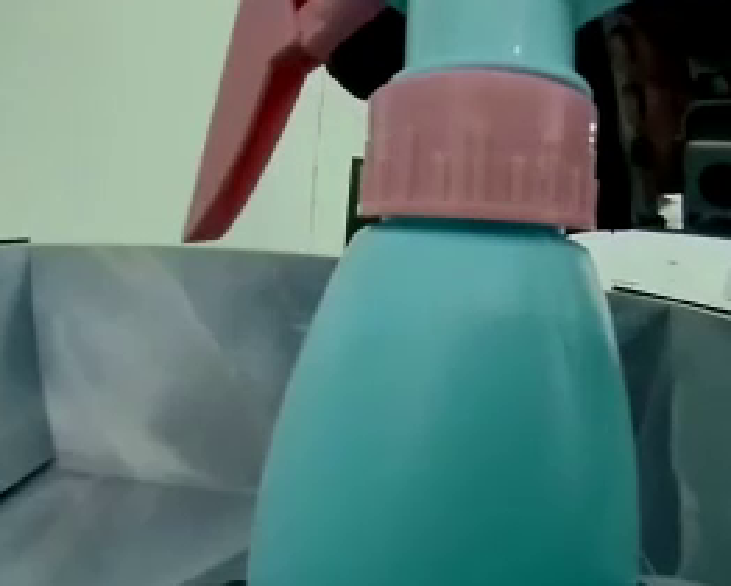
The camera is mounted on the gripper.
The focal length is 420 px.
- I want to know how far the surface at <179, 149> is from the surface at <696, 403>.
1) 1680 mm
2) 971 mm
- 2)
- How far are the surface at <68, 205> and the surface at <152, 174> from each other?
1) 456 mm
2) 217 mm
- 2)
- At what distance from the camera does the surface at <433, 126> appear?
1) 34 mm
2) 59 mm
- 2)
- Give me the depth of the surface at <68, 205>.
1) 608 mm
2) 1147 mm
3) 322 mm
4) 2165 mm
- 1)
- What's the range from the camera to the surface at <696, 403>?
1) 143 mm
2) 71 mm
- 1)
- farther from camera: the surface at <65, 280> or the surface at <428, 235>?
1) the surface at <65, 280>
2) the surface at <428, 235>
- 1)
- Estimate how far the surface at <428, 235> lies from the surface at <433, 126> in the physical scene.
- 16 mm
